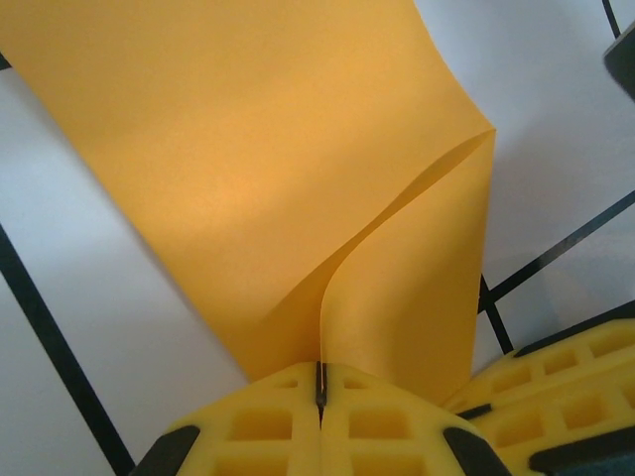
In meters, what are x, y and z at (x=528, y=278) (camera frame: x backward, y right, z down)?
(-0.121, 0.066, 0.012)

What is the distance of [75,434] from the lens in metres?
0.078

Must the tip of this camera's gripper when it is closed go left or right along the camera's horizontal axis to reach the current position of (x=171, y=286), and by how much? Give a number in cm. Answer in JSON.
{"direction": "left", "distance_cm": 3.3}

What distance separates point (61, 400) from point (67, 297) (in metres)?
0.021

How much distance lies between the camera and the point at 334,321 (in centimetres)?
9.5

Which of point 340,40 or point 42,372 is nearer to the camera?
point 42,372

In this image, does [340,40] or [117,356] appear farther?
[340,40]

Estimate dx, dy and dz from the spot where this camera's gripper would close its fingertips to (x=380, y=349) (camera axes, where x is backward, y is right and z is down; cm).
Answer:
(-0.5, 1.5, -0.7)

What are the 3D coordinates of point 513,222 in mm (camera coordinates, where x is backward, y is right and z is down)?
(-120, 61, -5)

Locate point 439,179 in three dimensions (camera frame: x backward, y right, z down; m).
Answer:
(-0.110, 0.035, -0.017)

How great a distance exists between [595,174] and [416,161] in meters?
0.074

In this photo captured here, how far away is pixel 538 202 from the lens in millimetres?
124

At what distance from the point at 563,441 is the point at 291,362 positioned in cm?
5.5

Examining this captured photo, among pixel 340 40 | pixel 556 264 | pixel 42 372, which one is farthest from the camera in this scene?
pixel 556 264

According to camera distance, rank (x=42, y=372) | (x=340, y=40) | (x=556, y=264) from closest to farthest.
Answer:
(x=42, y=372) < (x=340, y=40) < (x=556, y=264)

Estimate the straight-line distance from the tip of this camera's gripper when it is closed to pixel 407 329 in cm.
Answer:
2.6

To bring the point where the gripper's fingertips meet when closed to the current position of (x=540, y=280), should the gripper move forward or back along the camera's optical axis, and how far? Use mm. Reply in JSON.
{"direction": "forward", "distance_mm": 29}

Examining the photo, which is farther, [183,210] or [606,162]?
[606,162]

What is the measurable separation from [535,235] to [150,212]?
112mm

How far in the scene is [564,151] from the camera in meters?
0.130

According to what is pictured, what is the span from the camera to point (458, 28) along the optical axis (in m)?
0.117

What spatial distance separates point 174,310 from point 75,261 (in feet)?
0.073

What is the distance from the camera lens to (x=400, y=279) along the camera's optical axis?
4.01 inches

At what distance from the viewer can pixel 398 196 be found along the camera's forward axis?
105mm

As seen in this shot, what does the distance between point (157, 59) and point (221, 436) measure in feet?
0.259

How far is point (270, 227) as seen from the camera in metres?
0.093

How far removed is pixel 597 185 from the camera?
135 mm
